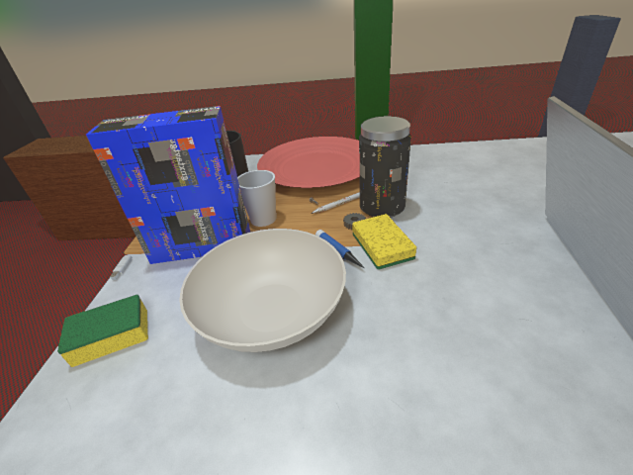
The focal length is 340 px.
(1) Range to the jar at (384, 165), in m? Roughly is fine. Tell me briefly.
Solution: It's roughly 0.52 m from the lens.
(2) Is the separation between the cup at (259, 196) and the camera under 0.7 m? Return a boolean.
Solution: True
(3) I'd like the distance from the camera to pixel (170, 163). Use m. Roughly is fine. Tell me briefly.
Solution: 0.45 m.
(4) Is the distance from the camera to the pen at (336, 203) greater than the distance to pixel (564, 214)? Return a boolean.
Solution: True
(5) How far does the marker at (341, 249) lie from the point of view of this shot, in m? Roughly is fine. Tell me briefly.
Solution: Its depth is about 0.51 m.
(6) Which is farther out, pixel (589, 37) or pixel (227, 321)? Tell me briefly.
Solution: I'd go with pixel (589, 37).
